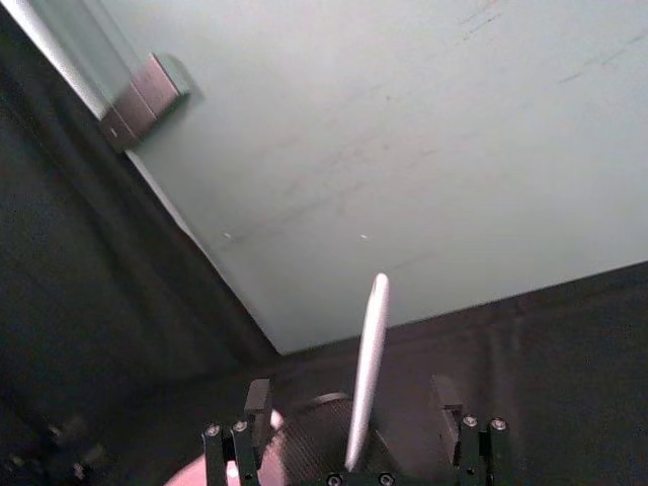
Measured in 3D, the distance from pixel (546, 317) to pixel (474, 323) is 7.0 cm.
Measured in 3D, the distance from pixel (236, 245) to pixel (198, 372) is 33.8 cm.
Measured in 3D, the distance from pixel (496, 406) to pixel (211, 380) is 51.1 cm.
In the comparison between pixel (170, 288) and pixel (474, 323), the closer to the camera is pixel (474, 323).
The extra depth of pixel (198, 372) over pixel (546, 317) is 63.4 cm.
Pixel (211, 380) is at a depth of 69.5 cm.
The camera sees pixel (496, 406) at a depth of 32.7 cm.
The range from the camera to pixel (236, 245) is 97.8 cm.
